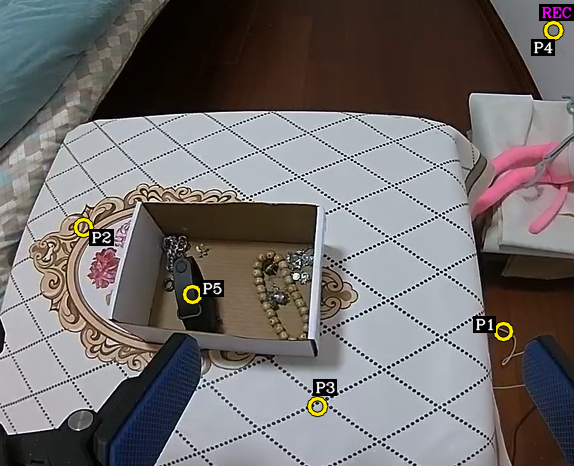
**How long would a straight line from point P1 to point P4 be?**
87.3 cm.

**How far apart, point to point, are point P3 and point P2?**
34.8 cm.

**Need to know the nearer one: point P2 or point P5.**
Point P5.

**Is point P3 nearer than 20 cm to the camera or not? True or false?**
False.

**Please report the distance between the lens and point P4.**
81.6 cm.

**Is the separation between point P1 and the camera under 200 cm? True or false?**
True.

